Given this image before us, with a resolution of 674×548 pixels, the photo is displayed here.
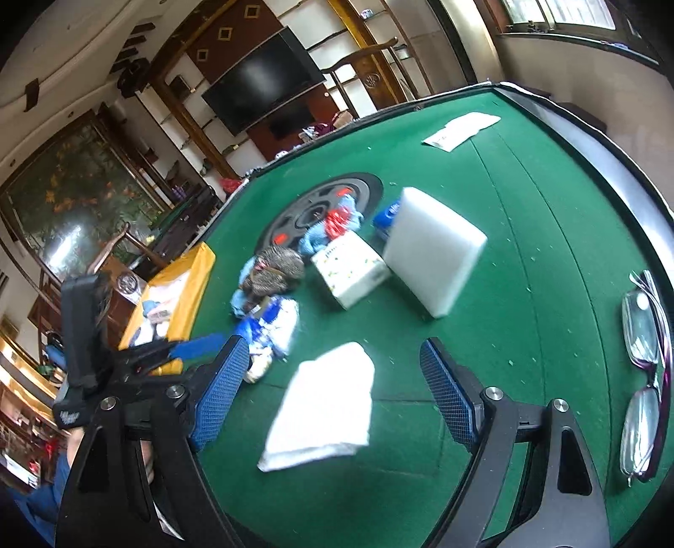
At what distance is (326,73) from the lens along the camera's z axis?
1.134m

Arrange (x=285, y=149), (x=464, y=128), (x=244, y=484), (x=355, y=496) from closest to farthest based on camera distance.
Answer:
(x=355, y=496) < (x=244, y=484) < (x=464, y=128) < (x=285, y=149)

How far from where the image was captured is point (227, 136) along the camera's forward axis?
2627mm

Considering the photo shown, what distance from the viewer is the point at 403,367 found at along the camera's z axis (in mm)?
175

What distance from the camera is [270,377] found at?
0.230 m

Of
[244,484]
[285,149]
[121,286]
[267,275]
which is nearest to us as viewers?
[244,484]

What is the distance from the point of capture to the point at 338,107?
7.165 ft

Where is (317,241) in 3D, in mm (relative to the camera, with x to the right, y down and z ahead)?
(-18, -39, 298)

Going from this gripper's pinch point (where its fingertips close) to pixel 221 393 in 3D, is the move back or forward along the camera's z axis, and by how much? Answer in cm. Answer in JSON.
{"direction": "back", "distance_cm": 5.0}

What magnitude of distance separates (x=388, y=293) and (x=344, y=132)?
606 millimetres

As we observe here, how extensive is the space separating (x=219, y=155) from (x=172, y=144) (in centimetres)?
74.2

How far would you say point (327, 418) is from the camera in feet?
0.472

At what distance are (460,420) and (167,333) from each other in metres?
0.383

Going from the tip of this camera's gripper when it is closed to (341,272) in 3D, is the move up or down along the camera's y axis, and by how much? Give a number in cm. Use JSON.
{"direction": "up", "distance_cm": 4.0}

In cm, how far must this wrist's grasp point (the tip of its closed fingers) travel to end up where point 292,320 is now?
12.5

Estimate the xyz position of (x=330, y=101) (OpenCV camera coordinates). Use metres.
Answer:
(-0.027, -1.711, 2.144)

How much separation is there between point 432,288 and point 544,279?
95 mm

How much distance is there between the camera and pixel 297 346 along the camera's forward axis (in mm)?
241

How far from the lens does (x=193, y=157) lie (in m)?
2.855

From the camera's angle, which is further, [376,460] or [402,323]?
[402,323]

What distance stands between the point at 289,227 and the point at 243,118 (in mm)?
2671

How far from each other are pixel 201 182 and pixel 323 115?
2005 mm

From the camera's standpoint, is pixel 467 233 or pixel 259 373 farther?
pixel 259 373

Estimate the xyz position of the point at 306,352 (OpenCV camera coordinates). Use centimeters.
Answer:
(-2.5, 7.0, 23.0)

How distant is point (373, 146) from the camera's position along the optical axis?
49.5cm

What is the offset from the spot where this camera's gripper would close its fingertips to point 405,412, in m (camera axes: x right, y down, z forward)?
(0.047, 0.054, 0.022)

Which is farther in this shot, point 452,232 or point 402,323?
point 402,323
